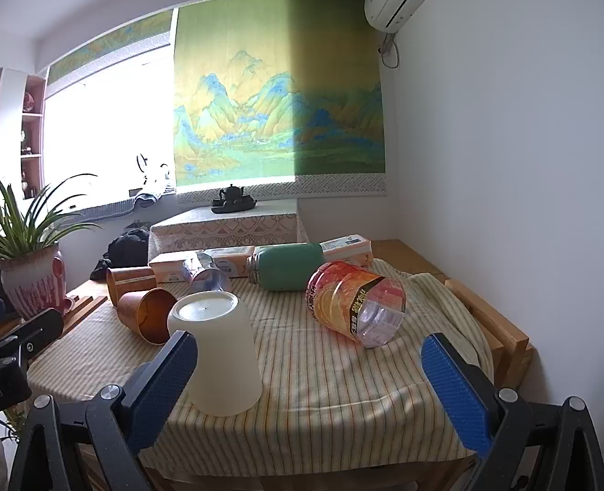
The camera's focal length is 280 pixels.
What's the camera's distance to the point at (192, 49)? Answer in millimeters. 1553 mm
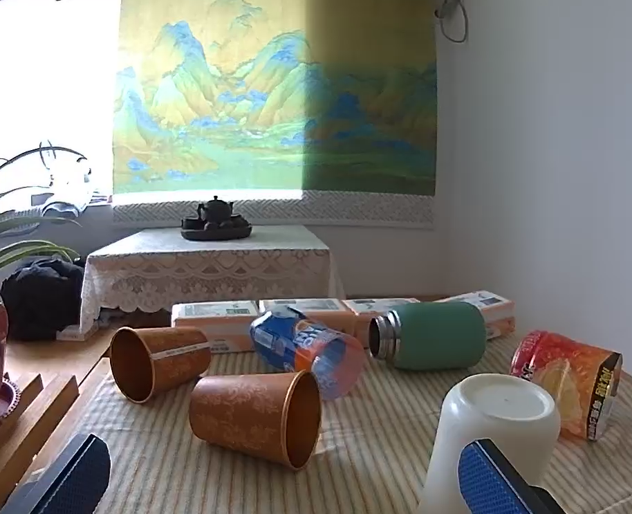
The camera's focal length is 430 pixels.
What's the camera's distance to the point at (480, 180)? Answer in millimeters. 1690 mm
